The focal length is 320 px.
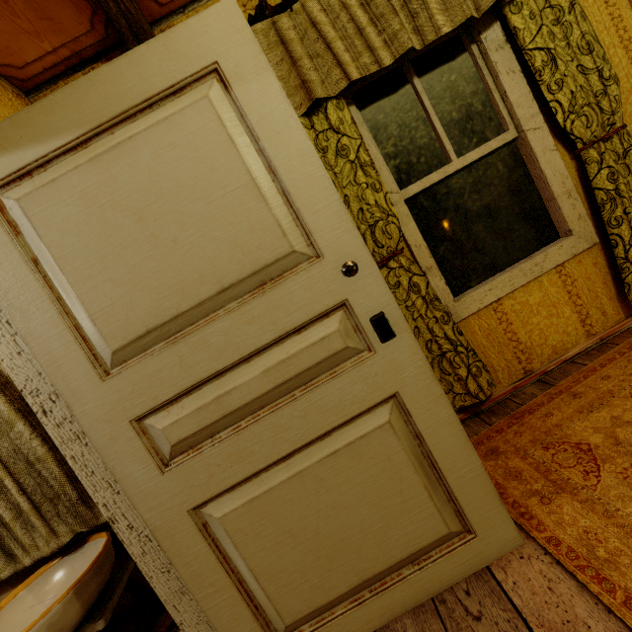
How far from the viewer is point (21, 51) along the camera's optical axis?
1555mm

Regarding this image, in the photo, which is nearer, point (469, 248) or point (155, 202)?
point (155, 202)

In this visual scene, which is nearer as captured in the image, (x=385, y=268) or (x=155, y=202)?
(x=155, y=202)

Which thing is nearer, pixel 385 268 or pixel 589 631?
pixel 589 631

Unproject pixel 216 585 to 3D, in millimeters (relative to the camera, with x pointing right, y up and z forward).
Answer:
(-346, -939, 1103)

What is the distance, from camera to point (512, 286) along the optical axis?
76.7 inches

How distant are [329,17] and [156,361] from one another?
6.26ft

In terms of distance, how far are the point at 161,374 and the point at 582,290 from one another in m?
2.42

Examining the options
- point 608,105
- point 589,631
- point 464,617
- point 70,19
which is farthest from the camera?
point 608,105

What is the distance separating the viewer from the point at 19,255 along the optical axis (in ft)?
3.25

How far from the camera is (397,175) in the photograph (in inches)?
78.0

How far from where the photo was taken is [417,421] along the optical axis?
1101 mm

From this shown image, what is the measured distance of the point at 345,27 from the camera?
1651mm

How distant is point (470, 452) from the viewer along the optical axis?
112 centimetres

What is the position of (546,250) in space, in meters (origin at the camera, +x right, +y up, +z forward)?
(1.44, 0.41, 1.97)

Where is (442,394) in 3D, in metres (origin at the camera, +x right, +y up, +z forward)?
(0.44, -0.27, 1.10)

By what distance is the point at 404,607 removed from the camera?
1148 millimetres

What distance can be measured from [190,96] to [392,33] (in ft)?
4.24

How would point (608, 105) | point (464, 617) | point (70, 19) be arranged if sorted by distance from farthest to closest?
1. point (608, 105)
2. point (70, 19)
3. point (464, 617)

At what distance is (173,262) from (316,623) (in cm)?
138

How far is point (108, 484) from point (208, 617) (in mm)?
588

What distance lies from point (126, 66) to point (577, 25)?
2337mm

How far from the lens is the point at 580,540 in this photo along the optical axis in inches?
42.9
